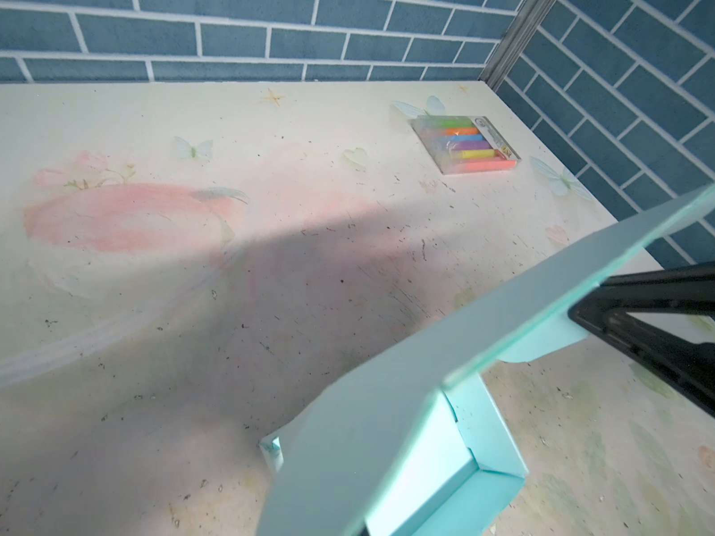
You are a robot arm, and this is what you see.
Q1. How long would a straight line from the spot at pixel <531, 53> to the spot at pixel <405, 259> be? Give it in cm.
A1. It comes to 57.1 cm.

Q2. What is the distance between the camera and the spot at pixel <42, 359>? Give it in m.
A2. Maybe 0.178 m.

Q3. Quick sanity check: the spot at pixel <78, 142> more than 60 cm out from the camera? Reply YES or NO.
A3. NO.

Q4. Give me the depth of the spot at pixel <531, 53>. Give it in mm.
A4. The camera is 662 mm from the spot at pixel <531, 53>.

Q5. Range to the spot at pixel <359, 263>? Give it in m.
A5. 0.315 m or so.

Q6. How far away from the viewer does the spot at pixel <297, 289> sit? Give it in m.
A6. The spot at pixel <297, 289> sits about 0.274 m away.

